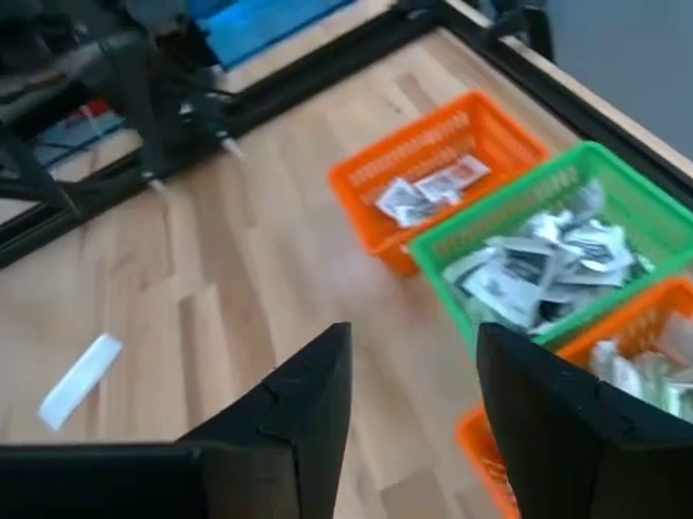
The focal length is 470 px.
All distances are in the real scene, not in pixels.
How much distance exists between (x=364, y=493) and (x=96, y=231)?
49.0 centimetres

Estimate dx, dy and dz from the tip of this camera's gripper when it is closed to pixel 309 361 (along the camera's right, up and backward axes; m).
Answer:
(-0.024, 0.000, 0.025)

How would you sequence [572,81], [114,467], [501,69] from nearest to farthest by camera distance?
[114,467], [572,81], [501,69]

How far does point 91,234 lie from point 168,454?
2.144ft

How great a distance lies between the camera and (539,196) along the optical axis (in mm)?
332

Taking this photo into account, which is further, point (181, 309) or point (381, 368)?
point (181, 309)

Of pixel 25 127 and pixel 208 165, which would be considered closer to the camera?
pixel 208 165

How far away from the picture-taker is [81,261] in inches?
22.94

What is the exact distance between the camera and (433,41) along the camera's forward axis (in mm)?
572

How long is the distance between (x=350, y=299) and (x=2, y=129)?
0.255 meters

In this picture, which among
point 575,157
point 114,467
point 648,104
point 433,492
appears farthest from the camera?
point 648,104

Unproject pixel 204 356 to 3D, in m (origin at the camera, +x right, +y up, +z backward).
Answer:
(-0.124, -0.086, -0.420)

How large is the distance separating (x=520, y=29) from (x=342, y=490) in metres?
0.474

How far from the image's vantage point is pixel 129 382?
436 millimetres

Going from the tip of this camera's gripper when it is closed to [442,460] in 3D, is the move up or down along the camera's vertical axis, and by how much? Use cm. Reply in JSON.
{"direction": "down", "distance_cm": 10.9}

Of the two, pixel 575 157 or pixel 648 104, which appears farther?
pixel 648 104

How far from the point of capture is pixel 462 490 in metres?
0.278

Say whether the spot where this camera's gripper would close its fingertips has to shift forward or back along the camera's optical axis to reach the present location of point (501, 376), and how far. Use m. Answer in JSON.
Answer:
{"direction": "back", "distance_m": 0.021}

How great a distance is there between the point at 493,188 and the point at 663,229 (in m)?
0.110

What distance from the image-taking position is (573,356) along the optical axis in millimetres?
244

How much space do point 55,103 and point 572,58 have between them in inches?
68.08

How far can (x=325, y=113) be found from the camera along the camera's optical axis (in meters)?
0.570

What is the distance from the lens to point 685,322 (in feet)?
0.802

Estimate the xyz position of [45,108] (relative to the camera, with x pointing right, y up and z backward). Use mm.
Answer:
(-509, 256, -820)

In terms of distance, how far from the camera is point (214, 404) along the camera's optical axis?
38.6 cm

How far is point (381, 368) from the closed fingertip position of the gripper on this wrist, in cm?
24.7

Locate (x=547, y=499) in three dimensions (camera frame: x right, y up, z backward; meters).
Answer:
(0.032, -0.038, -0.071)
